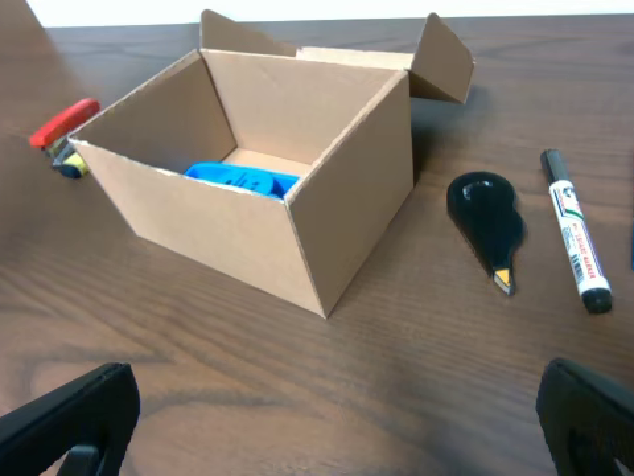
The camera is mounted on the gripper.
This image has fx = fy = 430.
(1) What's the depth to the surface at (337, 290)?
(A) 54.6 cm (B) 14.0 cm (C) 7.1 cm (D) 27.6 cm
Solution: (D)
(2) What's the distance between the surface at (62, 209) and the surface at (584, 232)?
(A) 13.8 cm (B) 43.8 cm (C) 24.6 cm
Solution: (B)
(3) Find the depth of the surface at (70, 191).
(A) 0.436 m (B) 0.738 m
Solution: (A)
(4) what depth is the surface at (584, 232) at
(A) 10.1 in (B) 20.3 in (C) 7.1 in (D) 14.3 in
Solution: (A)
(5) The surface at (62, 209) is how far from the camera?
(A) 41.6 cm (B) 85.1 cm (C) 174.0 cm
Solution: (A)
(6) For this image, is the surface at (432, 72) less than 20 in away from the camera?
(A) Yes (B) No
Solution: (A)
